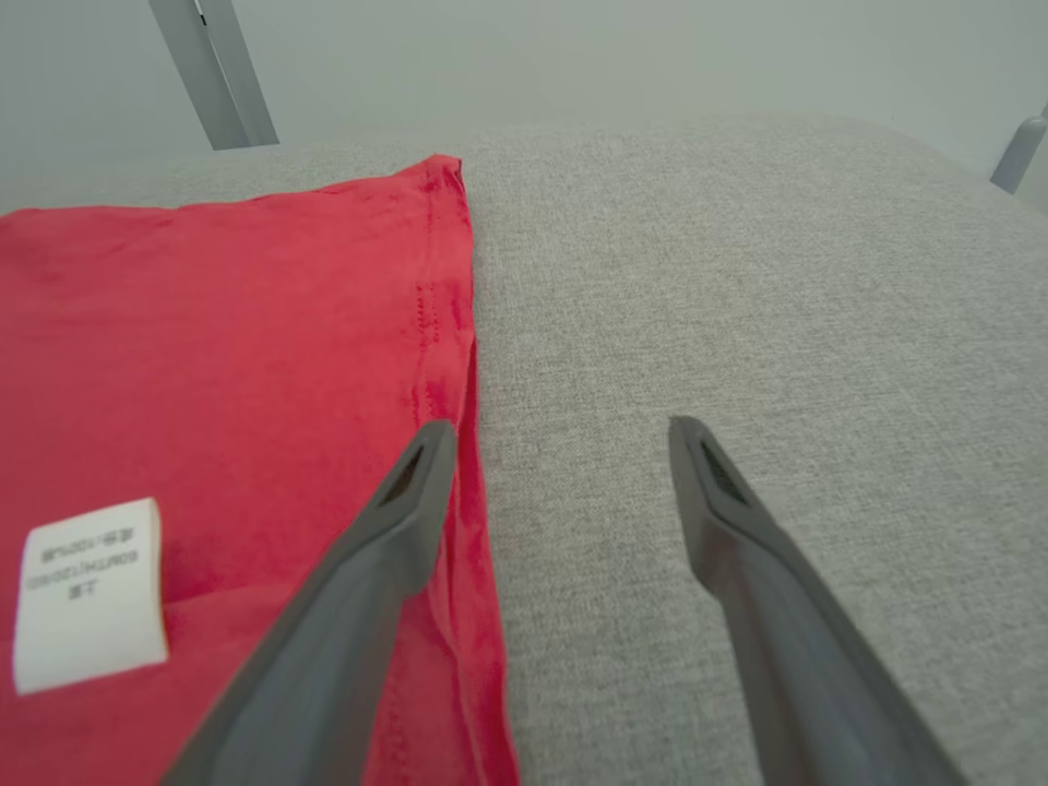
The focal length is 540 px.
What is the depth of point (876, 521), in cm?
13.0
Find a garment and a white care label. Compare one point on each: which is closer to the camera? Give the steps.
Garment: pixel (199, 356), depth ≈ 16.5 cm
White care label: pixel (87, 634), depth ≈ 9.9 cm
Depths: 9.9 < 16.5
Answer: white care label
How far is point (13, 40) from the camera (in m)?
0.488
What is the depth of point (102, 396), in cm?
15.4
